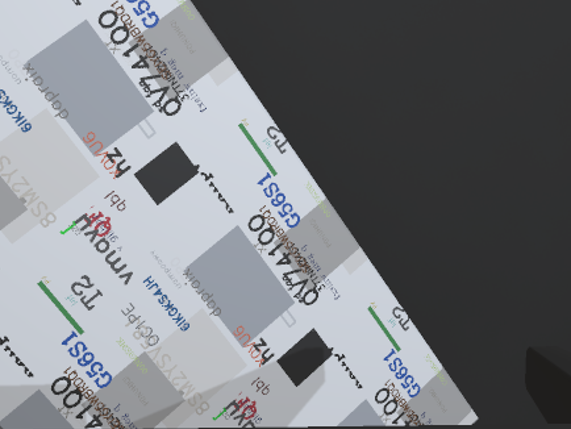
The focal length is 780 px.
Kindly provide the distance between the box seen at (105,203) and point (532,165). Answer: Around 13.8 cm.
How far back from the lens is the box seen at (105,203)? Answer: Looks like 16.1 cm.
Looking at this photo, is point (421,413) farther from the camera than point (532,165)? Write 1 for yes and 0 for no. Answer: 0
What's the camera depth reading for point (250,73)? Answer: I'd say 20.5 cm.
